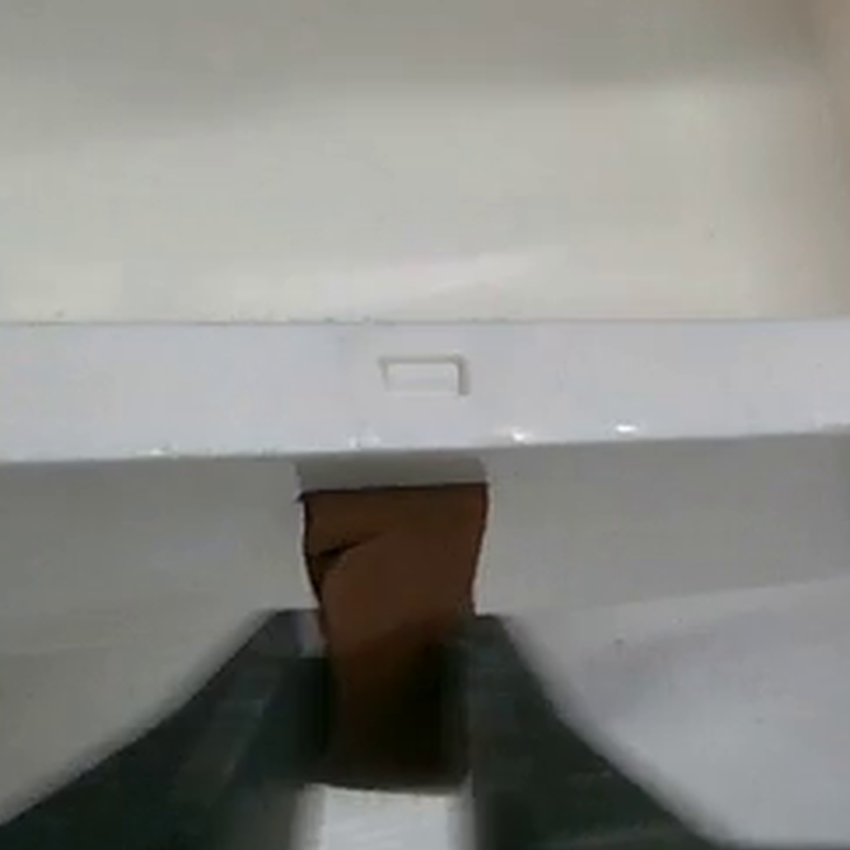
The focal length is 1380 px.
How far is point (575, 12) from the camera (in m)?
0.24
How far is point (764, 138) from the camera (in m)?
0.24
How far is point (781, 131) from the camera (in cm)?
24.5
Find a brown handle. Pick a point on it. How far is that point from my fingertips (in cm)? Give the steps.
Where the fingertips would meet: pixel (382, 644), depth ≈ 14.9 cm
Brown handle: pixel (390, 634), depth ≈ 13.9 cm
Forward = object depth - fingertip depth = 13.9 - 14.9 = -1.0 cm
Right of the fingertips ≈ 0.1 cm
Down from the fingertips ≈ -0.2 cm
Distance = √(forward² + right² + down²) = √((-1.0)² + 0.1² + (-0.2)²) = 1.0 cm
